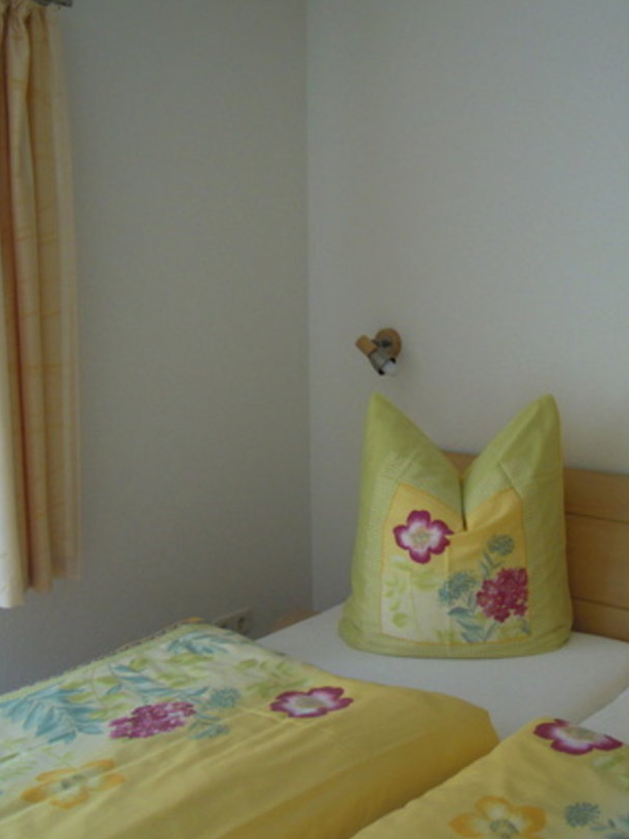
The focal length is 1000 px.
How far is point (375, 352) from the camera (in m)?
3.268
